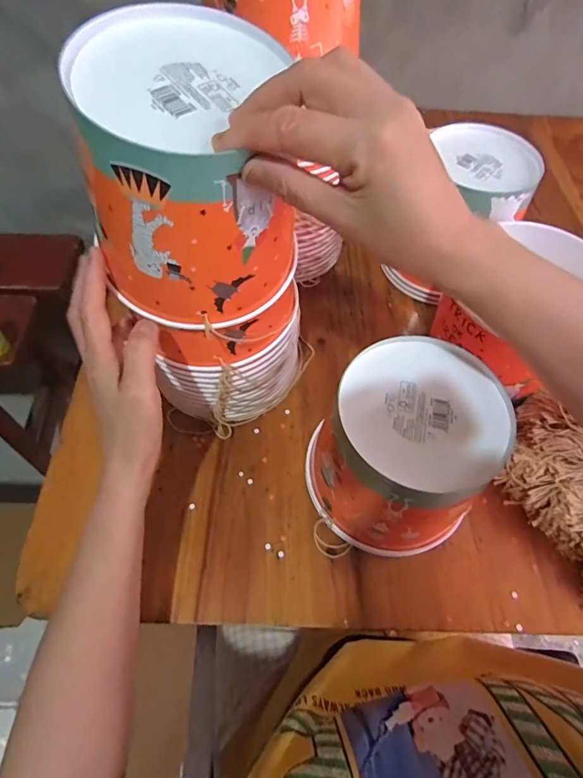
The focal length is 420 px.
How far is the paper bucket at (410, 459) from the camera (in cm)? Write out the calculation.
Opposite edges: (459, 347), (359, 548)
True size ≈ 20.1 cm
Size in pixels = sqrt((459 - 359)^2 + (548 - 347)^2) = 225 px
Depth = focal length * true size / size in pixels = 420 * 20.1 / 225 = 37.5 cm
